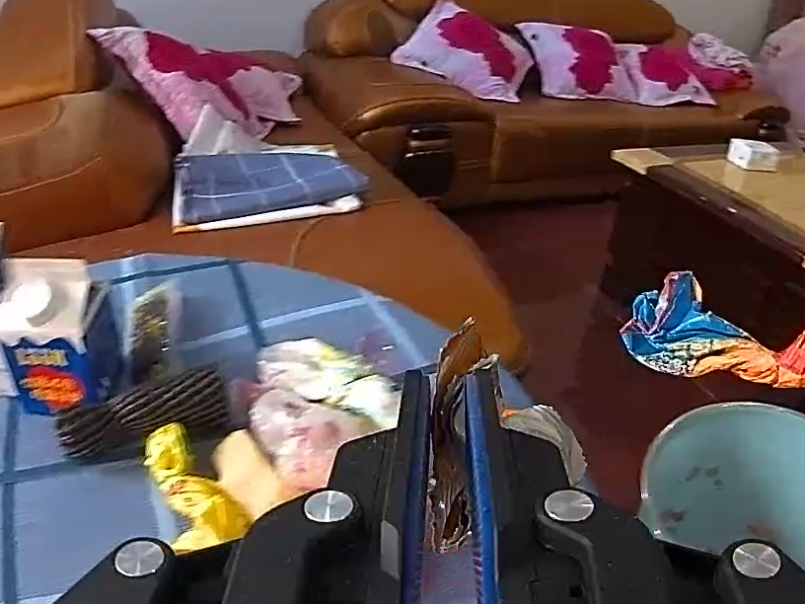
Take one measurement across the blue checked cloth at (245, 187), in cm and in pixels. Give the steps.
Real size: about 38.7 cm
Opposite edges: (176, 191), (367, 180)
Size in the image = sqrt((367 - 176)^2 + (191 - 180)^2) = 191 px
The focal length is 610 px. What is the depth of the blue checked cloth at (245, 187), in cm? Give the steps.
Depth = focal length * real size / size in the image = 610 * 38.7 / 191 = 123.6 cm
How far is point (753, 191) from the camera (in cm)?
146.9
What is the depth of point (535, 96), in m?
2.371
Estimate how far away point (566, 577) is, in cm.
6.9
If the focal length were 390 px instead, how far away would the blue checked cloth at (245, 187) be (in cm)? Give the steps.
Depth = focal length * real size / size in the image = 390 * 38.7 / 191 = 79.0 cm
